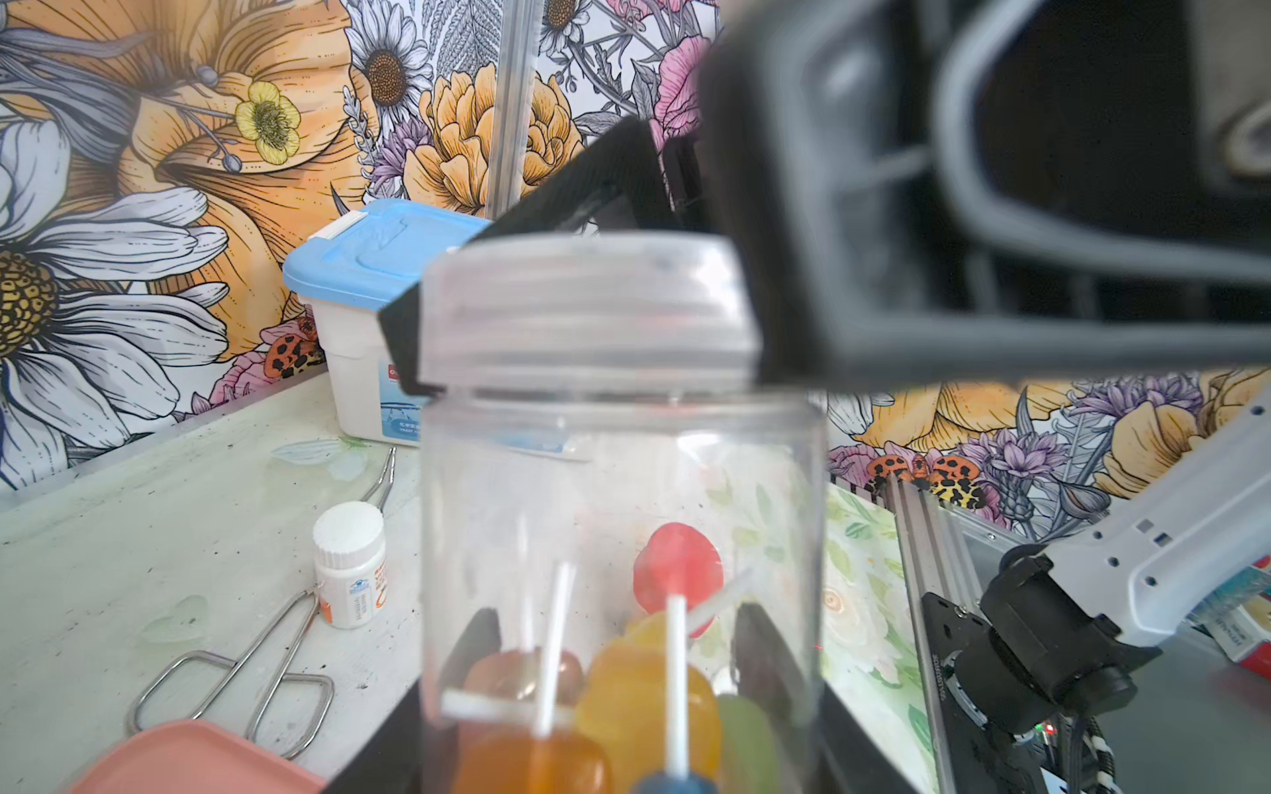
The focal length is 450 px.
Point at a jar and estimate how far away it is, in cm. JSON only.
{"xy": [611, 453], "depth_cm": 5.6}
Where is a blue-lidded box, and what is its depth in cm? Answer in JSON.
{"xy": [364, 257], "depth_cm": 41.0}
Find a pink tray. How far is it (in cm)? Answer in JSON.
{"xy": [187, 756], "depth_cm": 25.6}
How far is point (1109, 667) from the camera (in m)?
0.31
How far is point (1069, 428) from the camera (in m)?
0.57
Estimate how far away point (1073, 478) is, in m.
0.58
